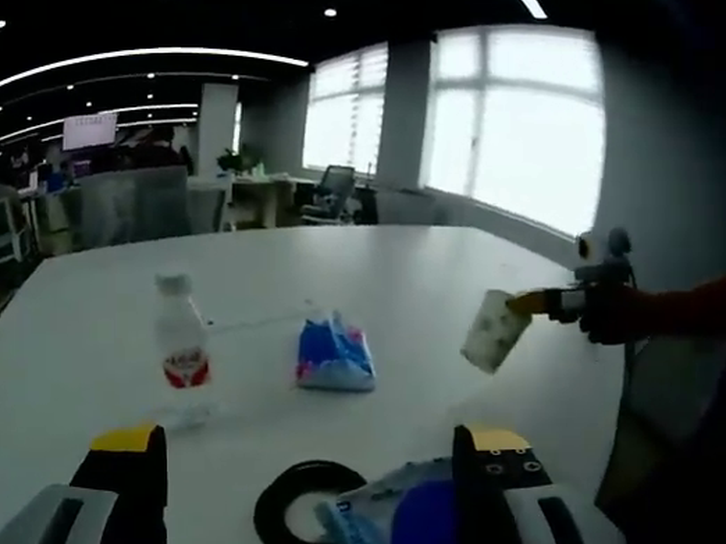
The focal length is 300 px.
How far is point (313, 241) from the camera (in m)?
0.90
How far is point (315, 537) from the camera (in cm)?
19.1
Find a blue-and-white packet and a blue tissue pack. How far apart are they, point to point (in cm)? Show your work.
Blue-and-white packet: at (395, 536), depth ≈ 17.5 cm
Blue tissue pack: at (335, 354), depth ≈ 39.3 cm
Gap across the image ≈ 12.5 cm
Depth gap = 39.3 - 17.5 = 21.8 cm
Straight-line distance = sqrt(gap across the image^2 + depth gap^2) = sqrt(12.5^2 + 21.8^2) = 25.1 cm
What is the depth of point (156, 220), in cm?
95.7
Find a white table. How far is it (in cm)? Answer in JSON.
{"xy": [448, 265], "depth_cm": 80.6}
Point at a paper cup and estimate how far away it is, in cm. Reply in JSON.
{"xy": [494, 330], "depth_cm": 30.8}
